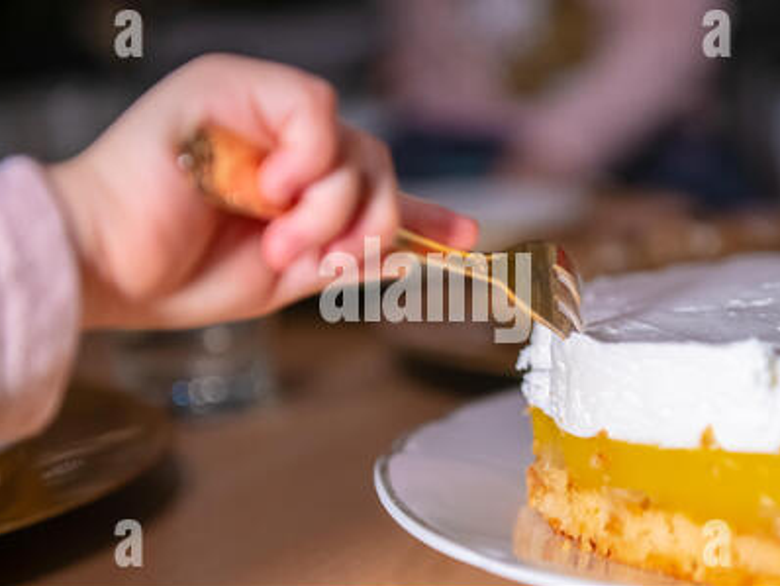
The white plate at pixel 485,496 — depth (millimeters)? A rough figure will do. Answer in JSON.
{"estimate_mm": 546}
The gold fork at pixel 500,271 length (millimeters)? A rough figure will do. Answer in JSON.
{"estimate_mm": 137}
